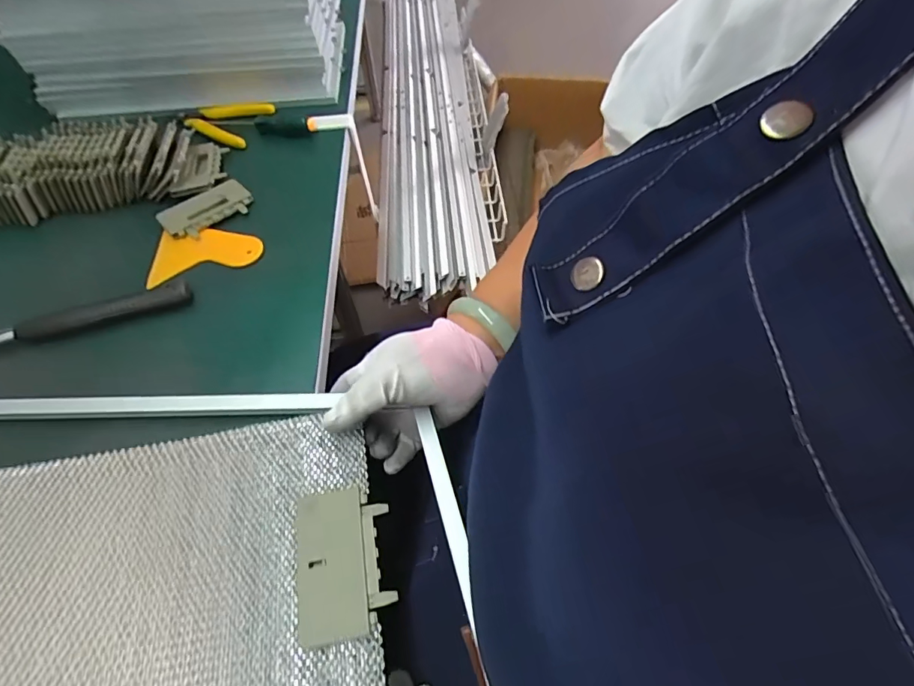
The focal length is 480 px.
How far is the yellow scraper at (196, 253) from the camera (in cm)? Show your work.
Edge pixels: (148, 272), (263, 245)
True size ≈ 11.2 cm
Size in pixels = √((263 − 148)² + (272 − 245)²) = 118 px
Distance = focal length × true size / size in pixels = 480 × 11.2 / 118 = 45.6 cm
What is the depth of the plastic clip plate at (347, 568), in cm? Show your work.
Edge pixels: (342, 489), (348, 641)
True size ≈ 9.3 cm
Size in pixels = √((348 − 342)² + (641 − 489)²) = 152 px
Distance = focal length × true size / size in pixels = 480 × 9.3 / 152 = 29.4 cm
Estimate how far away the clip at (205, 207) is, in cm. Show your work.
Edge pixels: (165, 231), (249, 190)
True size ≈ 9.2 cm
Size in pixels = √((249 − 165)² + (231 − 190)²) = 93 px
Distance = focal length × true size / size in pixels = 480 × 9.2 / 93 = 47.5 cm
